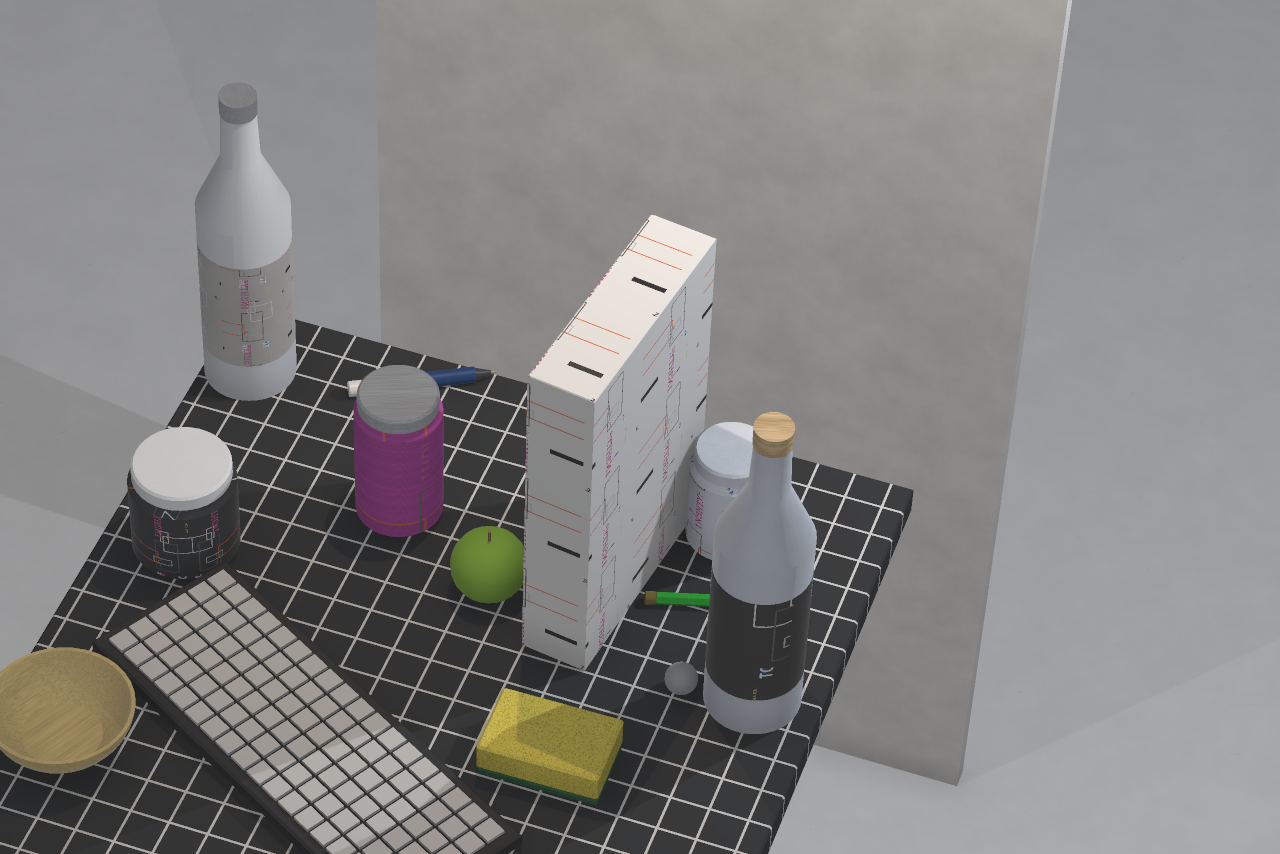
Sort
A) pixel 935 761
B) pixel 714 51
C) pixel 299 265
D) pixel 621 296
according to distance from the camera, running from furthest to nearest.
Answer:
pixel 299 265 → pixel 935 761 → pixel 714 51 → pixel 621 296

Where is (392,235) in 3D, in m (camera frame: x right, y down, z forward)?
(-0.230, -0.178, 3.881)

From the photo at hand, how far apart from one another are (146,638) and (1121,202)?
183.3 cm

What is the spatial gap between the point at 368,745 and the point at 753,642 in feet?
0.993

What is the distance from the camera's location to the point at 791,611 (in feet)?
10.191

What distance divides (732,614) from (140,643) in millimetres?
467

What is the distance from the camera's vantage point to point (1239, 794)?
163.82 inches

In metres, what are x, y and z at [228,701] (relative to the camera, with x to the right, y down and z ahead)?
(-0.313, 0.209, 3.182)

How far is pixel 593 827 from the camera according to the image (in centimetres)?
313.2

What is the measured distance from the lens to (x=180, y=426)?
3.403 m

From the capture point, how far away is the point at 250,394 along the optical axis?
3420 mm

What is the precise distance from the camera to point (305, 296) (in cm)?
460.2

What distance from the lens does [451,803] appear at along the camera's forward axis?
3.121 meters

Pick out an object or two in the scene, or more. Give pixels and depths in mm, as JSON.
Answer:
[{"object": "bottle", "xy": [760, 592], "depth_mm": 3081}, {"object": "ball", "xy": [681, 678], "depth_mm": 3206}]

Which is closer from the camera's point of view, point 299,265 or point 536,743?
point 536,743

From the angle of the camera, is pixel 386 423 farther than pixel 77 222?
No

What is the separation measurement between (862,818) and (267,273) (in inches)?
42.37

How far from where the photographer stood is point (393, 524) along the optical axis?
130.26 inches
